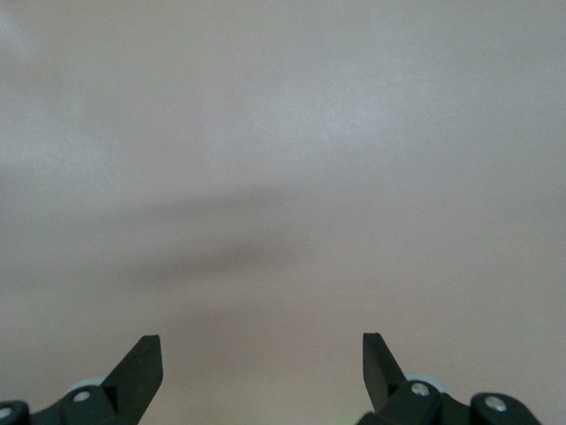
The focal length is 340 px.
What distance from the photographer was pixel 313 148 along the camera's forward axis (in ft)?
1.918

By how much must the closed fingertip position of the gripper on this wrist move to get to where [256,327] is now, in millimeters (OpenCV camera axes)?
(-43, 157, 490)

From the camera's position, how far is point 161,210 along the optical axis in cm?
61.0

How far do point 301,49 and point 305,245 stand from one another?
332mm

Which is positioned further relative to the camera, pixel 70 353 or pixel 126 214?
pixel 70 353

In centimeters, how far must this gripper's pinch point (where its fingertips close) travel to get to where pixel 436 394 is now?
8.4

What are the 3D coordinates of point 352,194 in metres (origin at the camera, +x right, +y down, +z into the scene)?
(0.118, -0.034, 0.601)

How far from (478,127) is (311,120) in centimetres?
28.3

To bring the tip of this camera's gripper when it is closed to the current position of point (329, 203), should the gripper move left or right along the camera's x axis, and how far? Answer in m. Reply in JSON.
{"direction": "right", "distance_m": 0.089}

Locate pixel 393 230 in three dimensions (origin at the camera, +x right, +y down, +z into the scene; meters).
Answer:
(0.195, 0.030, 0.613)

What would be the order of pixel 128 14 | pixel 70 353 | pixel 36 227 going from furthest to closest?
1. pixel 70 353
2. pixel 36 227
3. pixel 128 14

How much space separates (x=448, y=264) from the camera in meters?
0.624

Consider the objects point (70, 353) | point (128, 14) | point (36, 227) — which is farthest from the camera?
point (70, 353)

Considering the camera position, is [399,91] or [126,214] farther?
[126,214]

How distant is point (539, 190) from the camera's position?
0.594m

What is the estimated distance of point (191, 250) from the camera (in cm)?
62.5

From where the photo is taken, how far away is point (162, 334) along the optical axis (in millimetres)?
658

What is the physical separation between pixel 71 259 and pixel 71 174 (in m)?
0.159

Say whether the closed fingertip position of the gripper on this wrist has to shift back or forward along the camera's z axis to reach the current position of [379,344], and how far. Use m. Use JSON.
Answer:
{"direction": "back", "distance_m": 0.029}

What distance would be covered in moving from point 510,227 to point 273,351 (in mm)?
495

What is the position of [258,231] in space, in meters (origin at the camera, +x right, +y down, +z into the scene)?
(-0.048, 0.032, 0.617)

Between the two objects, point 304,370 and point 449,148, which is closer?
point 449,148

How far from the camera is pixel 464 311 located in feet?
2.108

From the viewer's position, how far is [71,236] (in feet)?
2.035

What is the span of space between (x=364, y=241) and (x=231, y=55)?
15.35 inches

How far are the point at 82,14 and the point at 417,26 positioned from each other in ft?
1.763

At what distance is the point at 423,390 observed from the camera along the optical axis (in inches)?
4.03
